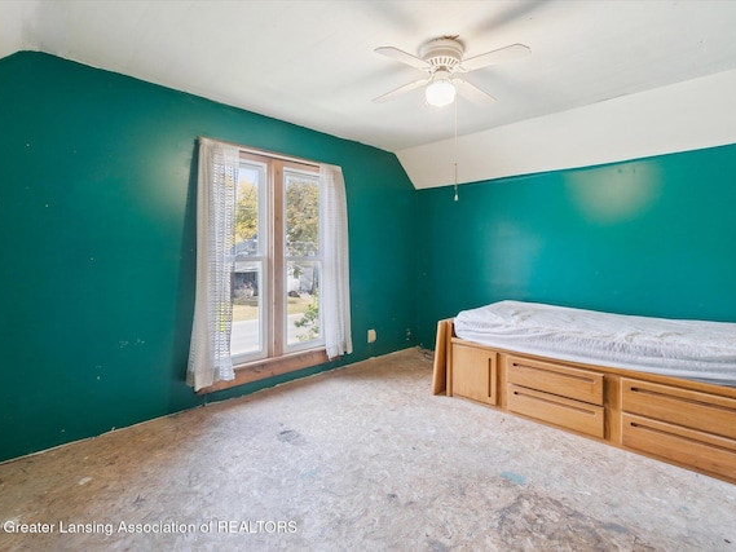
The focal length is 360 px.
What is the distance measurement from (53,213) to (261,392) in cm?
194

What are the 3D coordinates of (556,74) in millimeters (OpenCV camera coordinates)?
(1249, -1332, 2368)

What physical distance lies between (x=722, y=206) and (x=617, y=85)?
1.21m

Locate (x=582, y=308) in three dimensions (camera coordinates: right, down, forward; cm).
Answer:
(202, 30, 336)

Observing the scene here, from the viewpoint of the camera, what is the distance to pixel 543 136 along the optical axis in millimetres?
3241

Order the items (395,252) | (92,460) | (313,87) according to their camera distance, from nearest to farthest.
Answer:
(92,460), (313,87), (395,252)

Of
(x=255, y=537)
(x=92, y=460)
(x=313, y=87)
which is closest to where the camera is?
(x=255, y=537)

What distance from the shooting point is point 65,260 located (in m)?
2.29

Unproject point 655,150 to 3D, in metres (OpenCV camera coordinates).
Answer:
(2.31, -1.01, 2.86)

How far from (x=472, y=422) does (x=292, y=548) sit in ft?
5.02

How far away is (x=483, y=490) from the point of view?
1.84m

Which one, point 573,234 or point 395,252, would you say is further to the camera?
point 395,252

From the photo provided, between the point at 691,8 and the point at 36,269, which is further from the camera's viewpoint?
the point at 36,269

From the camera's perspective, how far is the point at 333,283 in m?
3.61

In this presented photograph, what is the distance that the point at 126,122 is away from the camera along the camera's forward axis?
250 cm

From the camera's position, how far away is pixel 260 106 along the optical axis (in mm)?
2989

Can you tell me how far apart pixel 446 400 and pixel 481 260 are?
173 cm

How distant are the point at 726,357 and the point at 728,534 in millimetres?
854

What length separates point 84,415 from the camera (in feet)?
7.75

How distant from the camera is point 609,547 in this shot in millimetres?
1458

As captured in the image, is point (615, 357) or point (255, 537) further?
point (615, 357)

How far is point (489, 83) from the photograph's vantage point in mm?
2515

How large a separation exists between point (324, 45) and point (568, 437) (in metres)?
2.87
